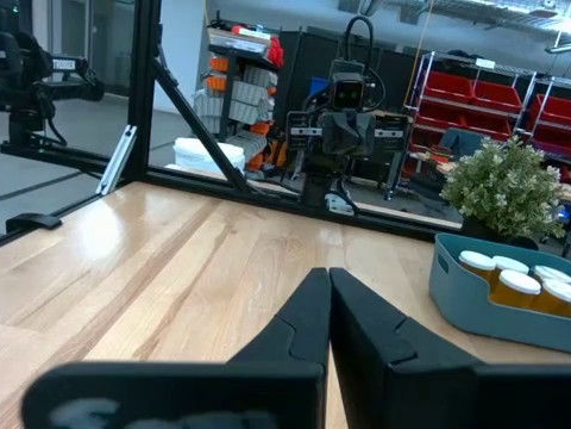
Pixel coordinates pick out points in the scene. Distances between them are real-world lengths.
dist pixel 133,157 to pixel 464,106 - 347.6 cm
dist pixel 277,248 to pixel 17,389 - 37.2 cm
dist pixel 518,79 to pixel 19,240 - 445.1 cm
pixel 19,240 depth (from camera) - 46.8 cm
